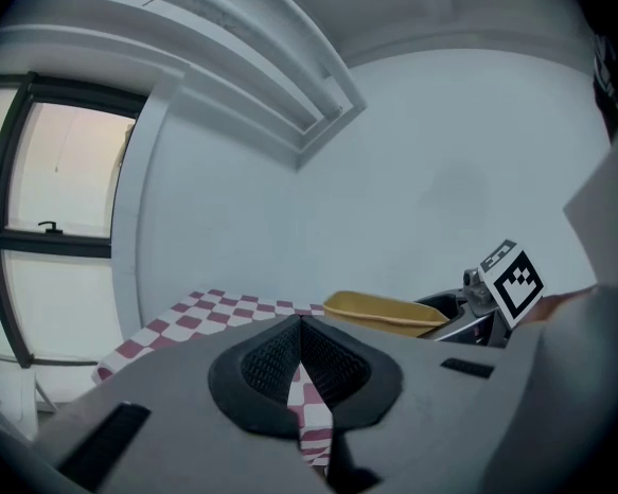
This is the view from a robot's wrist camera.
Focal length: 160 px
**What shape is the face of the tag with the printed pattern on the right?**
The face of the tag is square.

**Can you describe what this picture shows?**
A gripper with dark ridged fingers points towards a table with a checked cloth and a few containers, in a room with pale walls and a window.

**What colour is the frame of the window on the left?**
The window frame is black.

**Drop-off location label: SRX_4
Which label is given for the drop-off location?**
SRX_4

**Depth of the spot at column 216, row 139 from the viewer? Tell me briefly.**
Estimated at 65.4 cm.

**Range to the spot at column 445, row 253? Tell me briefly.**
Maybe 61.1 cm.

**Tell which is farther away: the checked cloth at column 208, row 315 or the spot at column 277, row 213. Tell me briefly.**
The spot at column 277, row 213, it's more distant.

